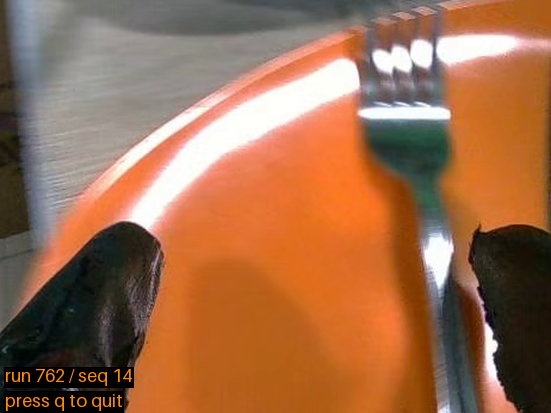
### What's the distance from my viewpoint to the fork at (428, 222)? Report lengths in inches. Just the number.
4.7

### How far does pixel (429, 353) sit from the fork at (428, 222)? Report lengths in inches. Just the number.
1.2

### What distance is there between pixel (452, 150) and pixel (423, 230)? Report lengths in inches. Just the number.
1.0

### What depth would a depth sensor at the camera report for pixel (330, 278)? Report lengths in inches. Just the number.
4.7

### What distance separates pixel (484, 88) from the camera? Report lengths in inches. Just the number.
5.4

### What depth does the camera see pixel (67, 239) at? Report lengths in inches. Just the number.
4.9

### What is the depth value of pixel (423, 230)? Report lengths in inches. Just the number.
4.7

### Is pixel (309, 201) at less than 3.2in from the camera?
no

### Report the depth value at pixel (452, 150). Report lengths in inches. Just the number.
5.1

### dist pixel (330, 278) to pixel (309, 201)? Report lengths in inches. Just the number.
0.9

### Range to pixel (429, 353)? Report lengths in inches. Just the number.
4.2

